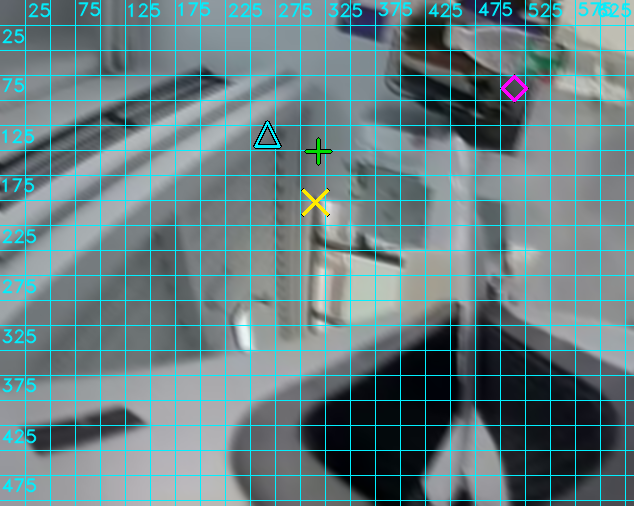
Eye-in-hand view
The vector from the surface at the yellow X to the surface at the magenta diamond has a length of 3.17 m.
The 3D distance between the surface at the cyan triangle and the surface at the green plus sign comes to 1.09 m.
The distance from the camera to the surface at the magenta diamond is 2.86 m.
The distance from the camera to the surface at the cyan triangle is 3.39 m.
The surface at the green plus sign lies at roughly 4.36 m from the camera.
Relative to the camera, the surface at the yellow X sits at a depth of 5.30 m.
